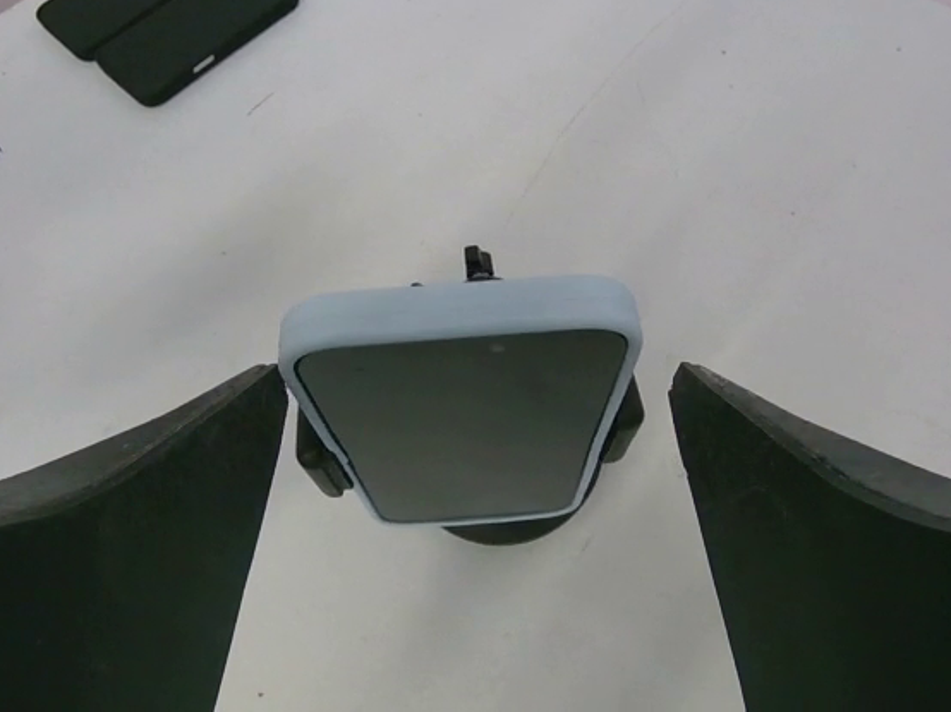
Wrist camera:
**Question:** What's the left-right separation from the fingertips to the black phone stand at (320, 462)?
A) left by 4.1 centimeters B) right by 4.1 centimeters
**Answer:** A

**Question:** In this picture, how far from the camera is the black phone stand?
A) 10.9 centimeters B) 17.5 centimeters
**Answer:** B

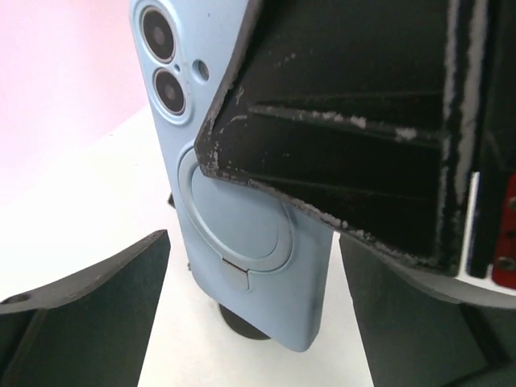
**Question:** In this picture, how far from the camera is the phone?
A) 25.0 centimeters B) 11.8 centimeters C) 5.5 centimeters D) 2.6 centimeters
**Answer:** B

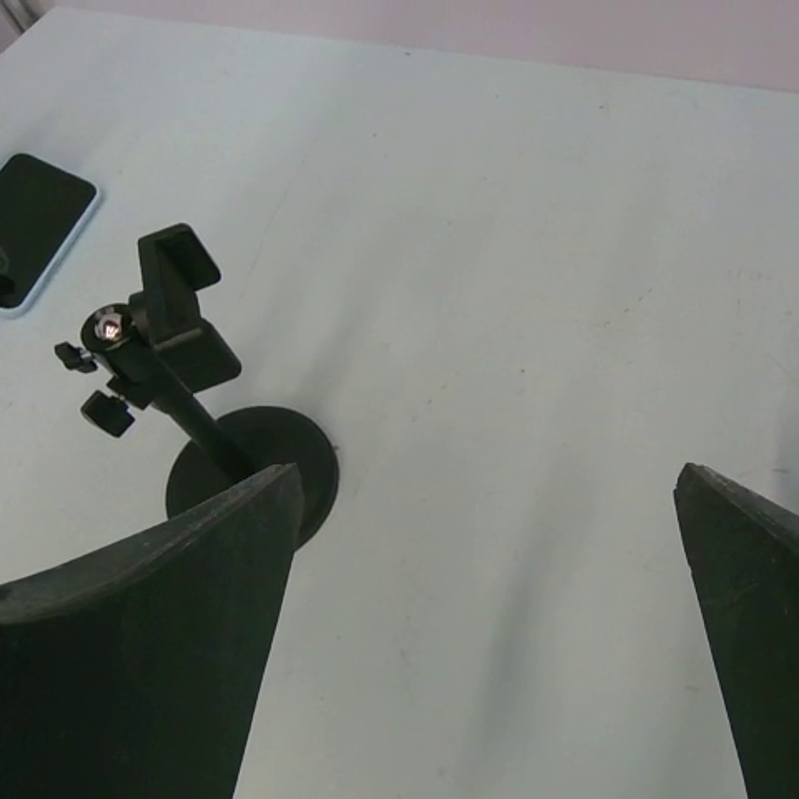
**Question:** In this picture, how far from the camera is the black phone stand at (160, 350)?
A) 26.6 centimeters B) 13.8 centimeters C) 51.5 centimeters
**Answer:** A

